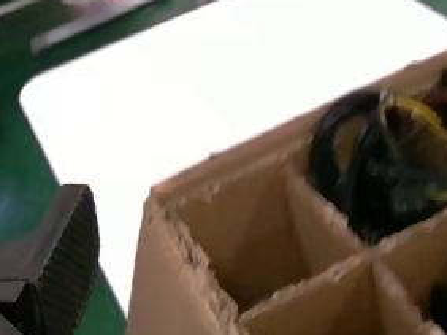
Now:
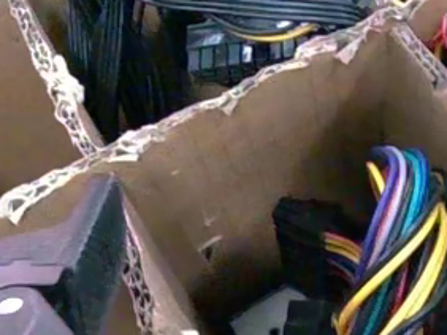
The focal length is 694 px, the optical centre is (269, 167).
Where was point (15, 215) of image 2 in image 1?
[336, 278]
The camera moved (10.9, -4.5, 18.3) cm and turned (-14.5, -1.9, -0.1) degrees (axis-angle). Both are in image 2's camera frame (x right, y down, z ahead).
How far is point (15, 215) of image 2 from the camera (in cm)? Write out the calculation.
In image 1: (336, 278)
Lens distortion: small
Corrected for the turn = (336, 278) rotated by (14.5, 1.9, 0.1) degrees = (359, 101)
Parallax in x = 359 - 15 = 344 px
Pixels from centre = 359 - 269 = 90 px
Depth = (focal length * move right - pixels from centre * move ahead) / parallax = (694 * 10.9 - 90 * 18.3) / 344 = (7564.6 - 1647) / 344 = 5917.6 / 344 = 17.2 cm
